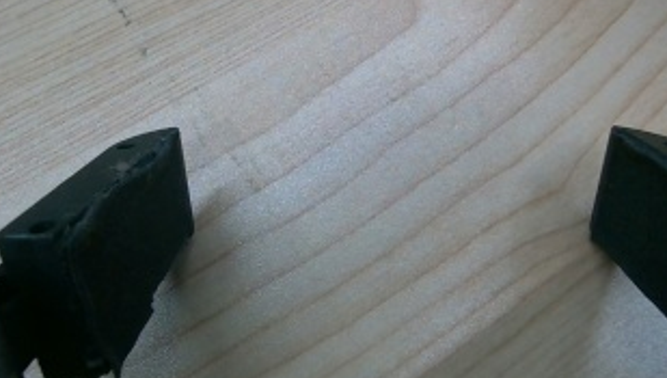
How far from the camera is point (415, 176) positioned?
10.2 centimetres

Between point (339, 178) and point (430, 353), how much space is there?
0.131 feet

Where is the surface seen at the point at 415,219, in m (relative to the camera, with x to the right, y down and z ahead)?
(0.017, 0.006, 0.099)

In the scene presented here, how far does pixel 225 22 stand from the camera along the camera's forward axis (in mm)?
119

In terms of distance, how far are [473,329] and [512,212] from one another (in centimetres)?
2.6

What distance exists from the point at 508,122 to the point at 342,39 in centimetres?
4.5

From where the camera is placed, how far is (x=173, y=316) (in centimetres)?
9.4

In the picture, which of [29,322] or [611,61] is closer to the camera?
[29,322]

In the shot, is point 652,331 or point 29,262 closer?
point 29,262

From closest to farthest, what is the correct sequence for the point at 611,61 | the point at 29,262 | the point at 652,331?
the point at 29,262, the point at 652,331, the point at 611,61

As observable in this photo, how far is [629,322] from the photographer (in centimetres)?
8.9

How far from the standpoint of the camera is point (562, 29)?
0.115 metres

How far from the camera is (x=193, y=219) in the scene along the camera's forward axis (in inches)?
3.91

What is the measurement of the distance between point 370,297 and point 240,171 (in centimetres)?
3.9

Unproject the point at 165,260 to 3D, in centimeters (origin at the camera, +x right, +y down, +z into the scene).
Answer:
(-2.8, 1.2, 8.2)

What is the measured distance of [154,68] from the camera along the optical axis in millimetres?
115

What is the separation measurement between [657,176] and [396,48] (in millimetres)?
66

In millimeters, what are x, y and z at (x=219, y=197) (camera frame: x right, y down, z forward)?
(-24, 2, 102)

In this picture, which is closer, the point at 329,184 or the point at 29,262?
the point at 29,262

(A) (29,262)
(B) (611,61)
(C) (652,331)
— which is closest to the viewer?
(A) (29,262)

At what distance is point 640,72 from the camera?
109 millimetres

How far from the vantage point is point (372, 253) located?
0.097 meters

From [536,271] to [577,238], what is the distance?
12 mm
